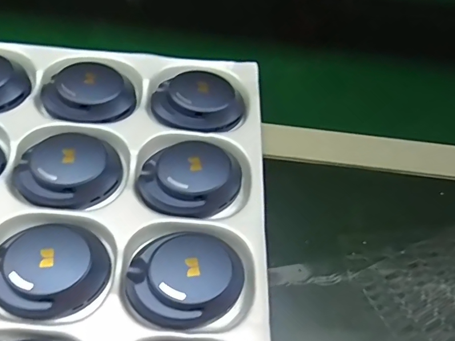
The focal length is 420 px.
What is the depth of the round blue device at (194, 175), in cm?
38.1
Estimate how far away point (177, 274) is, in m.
0.323
